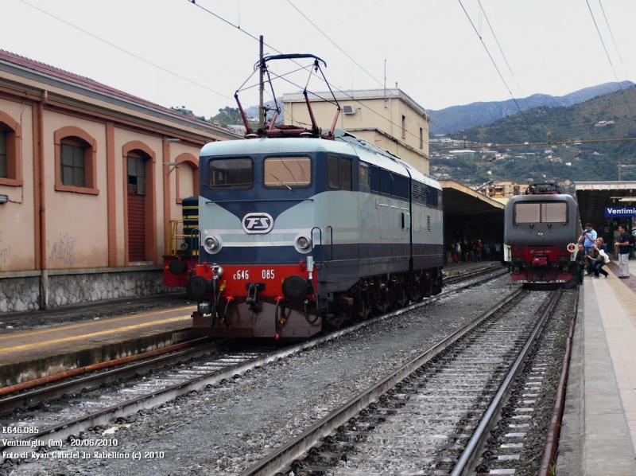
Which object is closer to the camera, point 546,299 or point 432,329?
point 432,329

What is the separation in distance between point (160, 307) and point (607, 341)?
34.8 ft

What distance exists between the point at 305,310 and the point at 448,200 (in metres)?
26.7

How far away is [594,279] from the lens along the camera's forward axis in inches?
1016

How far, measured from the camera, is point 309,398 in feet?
26.8

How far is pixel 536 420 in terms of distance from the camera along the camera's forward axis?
7238 mm

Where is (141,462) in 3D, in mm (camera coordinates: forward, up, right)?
(5906, -1740, -1375)

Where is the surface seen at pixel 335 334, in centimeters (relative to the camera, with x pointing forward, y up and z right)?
(1317, -167, 30)

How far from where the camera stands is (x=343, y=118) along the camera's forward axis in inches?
2039

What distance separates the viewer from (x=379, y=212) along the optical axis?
14.3 meters

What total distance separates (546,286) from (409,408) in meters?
21.4

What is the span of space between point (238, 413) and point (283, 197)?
5.06 metres

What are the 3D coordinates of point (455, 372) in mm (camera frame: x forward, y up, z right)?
(9891, -1744, 1796)

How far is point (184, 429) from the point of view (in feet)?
22.6

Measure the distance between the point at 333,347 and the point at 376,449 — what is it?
5802 millimetres

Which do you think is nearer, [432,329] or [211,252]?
[211,252]

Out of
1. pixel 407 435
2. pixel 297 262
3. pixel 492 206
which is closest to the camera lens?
pixel 407 435

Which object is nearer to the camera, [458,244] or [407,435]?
[407,435]

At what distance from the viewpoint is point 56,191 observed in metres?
17.9

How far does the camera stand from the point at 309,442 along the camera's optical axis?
6.26m

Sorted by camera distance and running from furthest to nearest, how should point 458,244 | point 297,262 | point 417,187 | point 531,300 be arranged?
point 458,244 > point 531,300 > point 417,187 > point 297,262

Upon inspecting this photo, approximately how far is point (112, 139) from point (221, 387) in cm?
1261

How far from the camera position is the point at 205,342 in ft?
41.5
